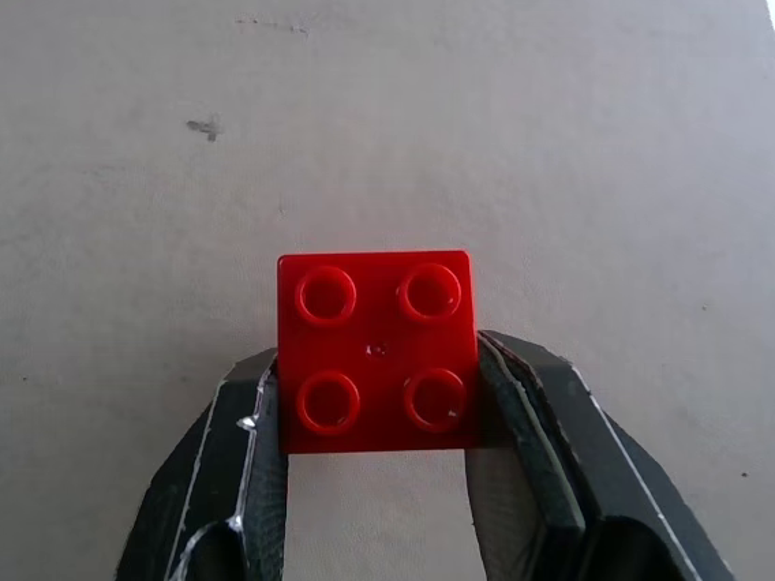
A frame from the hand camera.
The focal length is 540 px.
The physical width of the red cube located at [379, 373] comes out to 3.1 centimeters.
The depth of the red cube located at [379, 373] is 8.3 centimeters.
